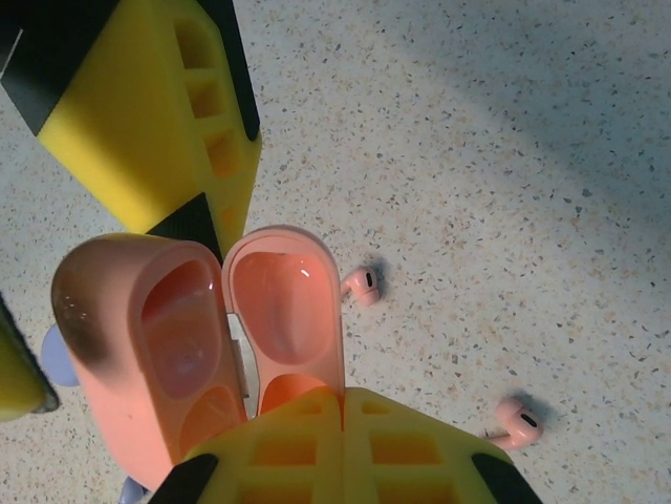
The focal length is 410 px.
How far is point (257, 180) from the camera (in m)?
0.269
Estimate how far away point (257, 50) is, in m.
0.282
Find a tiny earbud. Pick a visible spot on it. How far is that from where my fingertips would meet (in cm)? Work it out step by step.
Where the fingertips would meet: at (343, 408), depth: about 9.3 cm
Tiny earbud: at (362, 280), depth: about 22.1 cm
Forward = object depth - fingertip depth = 22.1 - 9.3 = 12.8 cm
Right of the fingertips: about 1.2 cm
Down from the fingertips: about -2.1 cm
Total distance = sqrt(forward^2 + right^2 + down^2) = sqrt(12.8^2 + 1.2^2 + (-2.1)^2) = 13.0 cm
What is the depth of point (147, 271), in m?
0.064
